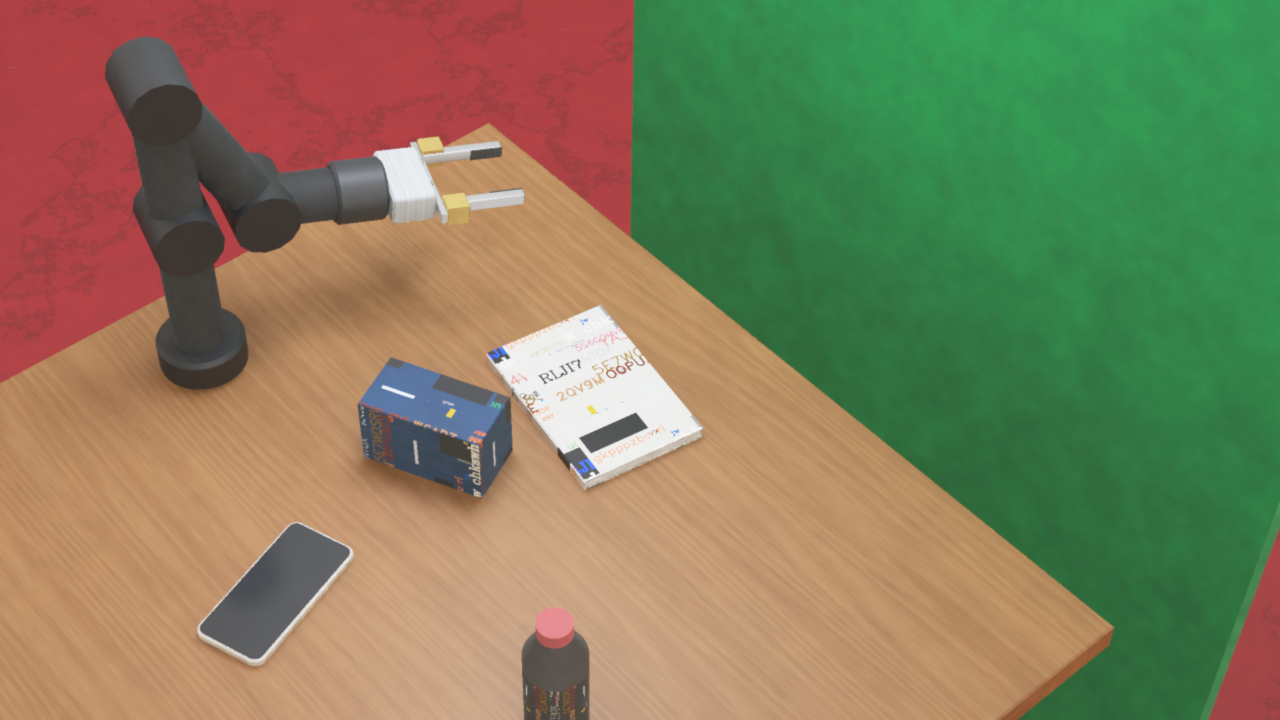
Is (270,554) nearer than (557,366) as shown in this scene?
Yes

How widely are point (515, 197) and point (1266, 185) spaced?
67.9 cm

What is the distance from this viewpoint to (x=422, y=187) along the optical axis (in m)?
1.98

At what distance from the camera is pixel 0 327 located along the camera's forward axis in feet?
10.01

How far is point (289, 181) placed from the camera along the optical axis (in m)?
1.95

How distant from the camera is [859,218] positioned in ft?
7.25

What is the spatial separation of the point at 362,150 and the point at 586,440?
1.48 meters

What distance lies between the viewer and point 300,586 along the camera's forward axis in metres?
1.84

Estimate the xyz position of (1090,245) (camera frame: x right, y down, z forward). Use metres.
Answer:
(0.410, -0.104, 1.949)

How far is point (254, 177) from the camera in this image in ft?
6.26

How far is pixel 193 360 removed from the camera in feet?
6.50

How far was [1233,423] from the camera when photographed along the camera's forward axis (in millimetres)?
1915

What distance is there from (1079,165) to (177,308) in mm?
823

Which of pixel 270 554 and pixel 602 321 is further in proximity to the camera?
pixel 602 321

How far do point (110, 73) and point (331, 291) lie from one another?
0.38 metres

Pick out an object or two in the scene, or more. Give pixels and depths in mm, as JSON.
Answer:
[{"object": "box", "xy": [436, 427], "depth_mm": 1879}, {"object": "book", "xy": [593, 397], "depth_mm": 1989}]

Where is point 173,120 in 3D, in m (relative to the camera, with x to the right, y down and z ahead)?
(-0.387, -0.199, 1.778)

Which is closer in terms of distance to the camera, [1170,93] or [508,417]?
[1170,93]
